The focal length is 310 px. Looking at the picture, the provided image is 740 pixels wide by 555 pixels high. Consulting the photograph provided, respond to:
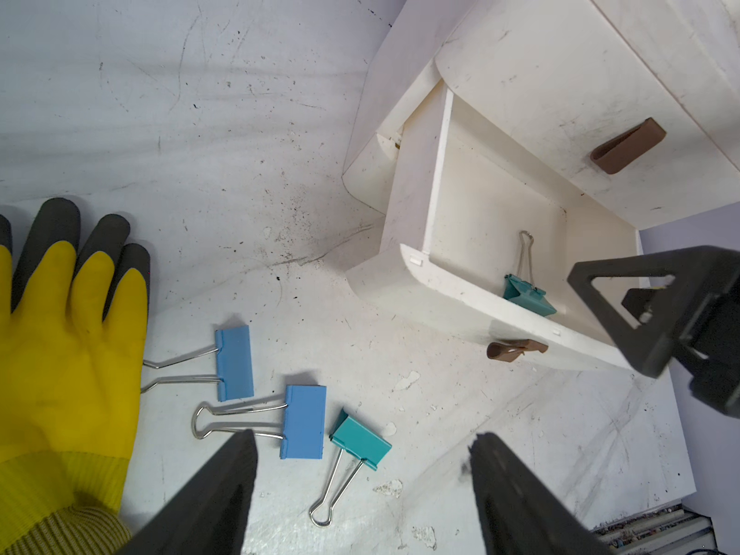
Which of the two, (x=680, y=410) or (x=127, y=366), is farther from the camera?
(x=680, y=410)

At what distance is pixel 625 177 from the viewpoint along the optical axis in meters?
0.24

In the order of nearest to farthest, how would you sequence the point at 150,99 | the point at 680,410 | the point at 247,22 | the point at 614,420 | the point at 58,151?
the point at 58,151 → the point at 150,99 → the point at 247,22 → the point at 614,420 → the point at 680,410

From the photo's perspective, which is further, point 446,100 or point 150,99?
point 150,99

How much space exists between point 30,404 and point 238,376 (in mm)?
113

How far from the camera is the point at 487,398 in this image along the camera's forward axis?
1.207 ft

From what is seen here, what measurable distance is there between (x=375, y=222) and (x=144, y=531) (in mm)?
307

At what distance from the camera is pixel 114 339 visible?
20.4 centimetres

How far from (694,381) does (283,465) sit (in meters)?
0.27

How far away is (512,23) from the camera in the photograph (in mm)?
167

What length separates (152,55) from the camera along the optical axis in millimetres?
271

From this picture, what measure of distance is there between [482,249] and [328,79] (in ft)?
0.83

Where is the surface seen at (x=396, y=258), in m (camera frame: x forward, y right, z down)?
(0.174, 0.015, -0.010)

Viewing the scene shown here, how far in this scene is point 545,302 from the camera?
0.30m

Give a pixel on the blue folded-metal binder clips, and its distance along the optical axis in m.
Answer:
(235, 362), 0.243 m

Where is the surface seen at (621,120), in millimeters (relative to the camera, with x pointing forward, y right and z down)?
(200, 163, -95)

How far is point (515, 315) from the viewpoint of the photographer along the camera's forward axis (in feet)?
0.67

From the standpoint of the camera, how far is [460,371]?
0.36 meters
